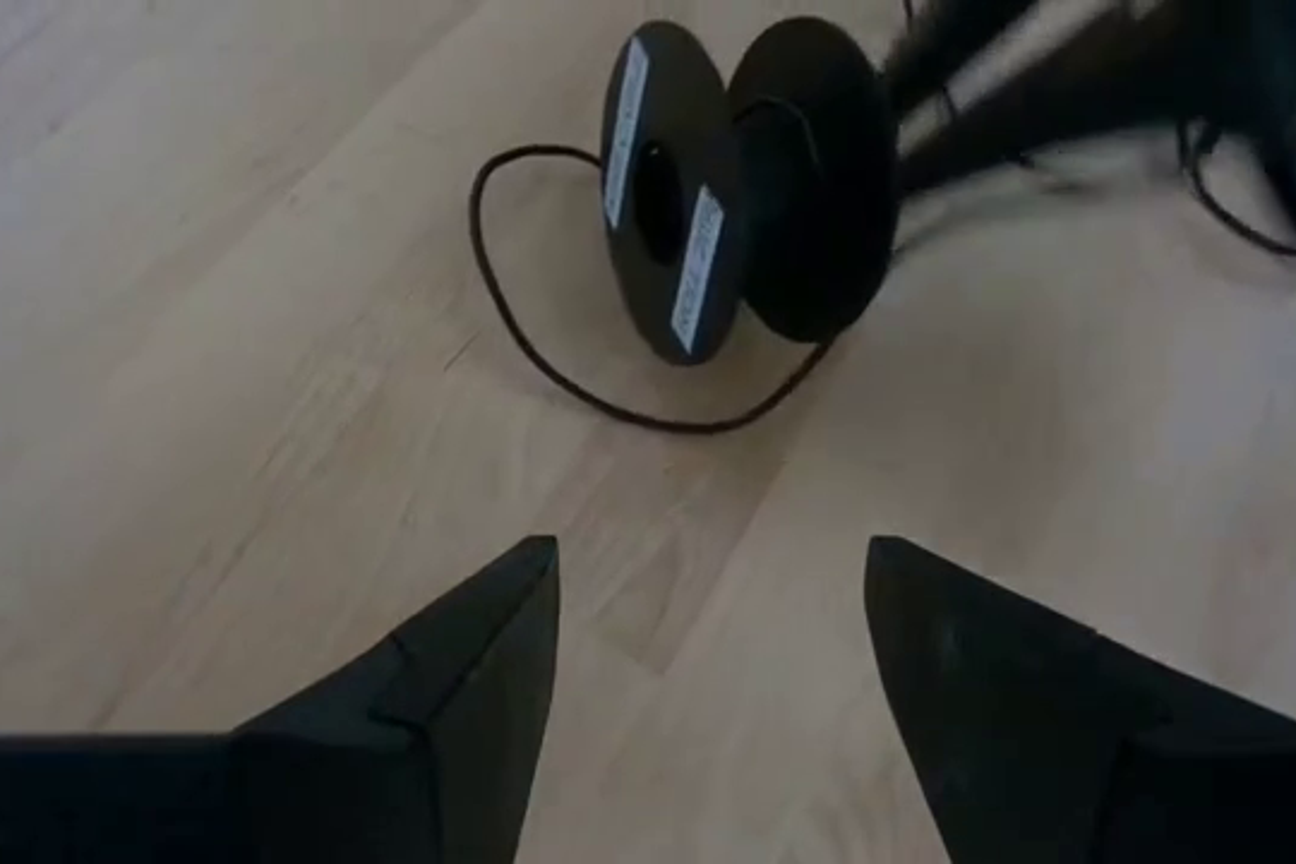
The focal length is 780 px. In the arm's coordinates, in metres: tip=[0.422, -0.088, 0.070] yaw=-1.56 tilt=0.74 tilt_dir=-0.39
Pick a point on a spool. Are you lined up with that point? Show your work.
Spool: pixel (742, 188)
Going straight down, the gripper lands at: (586, 616)
Gap right in the image ≈ 0.010 m
Gap up in the image ≈ 0.070 m
Image right, in the arm's axes = (cos(yaw), sin(yaw)) = (cos(-1.56), sin(-1.56)) = (0.011, -1.000)
Image up, in the arm's axes = (-sin(yaw), cos(yaw)) = (1.000, 0.011)
Move = gap right × image right + gap up × image up = 0.010 × (0.011, -1.000) + 0.070 × (1.000, 0.011) = (0.070, -0.009) m
Goal = tip + move = (0.422, -0.088) + (0.070, -0.009) = (0.492, -0.097) m
Length of the move = √(0.070² + (-0.009)²) = 0.071 m
Lined up (within 0.02 m)? 0.071 ≥ 0.02, so no
